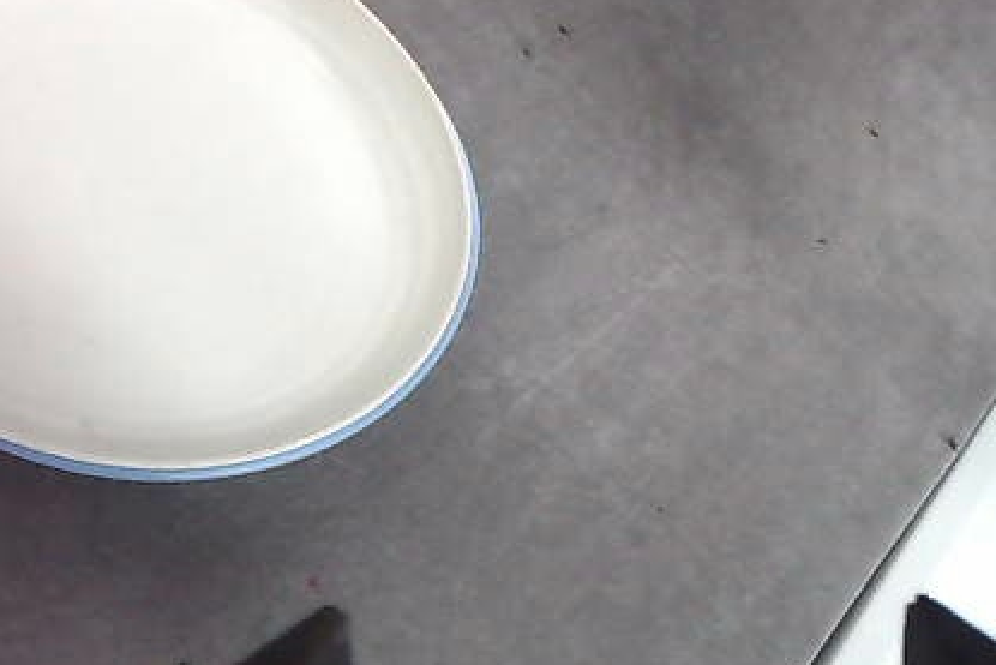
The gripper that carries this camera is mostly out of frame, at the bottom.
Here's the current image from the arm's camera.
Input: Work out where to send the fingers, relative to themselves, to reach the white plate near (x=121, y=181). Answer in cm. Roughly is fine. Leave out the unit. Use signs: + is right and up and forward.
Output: [-16, 1, 24]
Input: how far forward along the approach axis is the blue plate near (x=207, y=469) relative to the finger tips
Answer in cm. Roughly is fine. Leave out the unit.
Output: 17
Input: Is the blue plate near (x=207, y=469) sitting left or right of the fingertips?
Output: left
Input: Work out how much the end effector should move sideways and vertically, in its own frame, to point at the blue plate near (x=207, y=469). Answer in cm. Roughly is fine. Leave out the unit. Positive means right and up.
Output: [-12, -6]
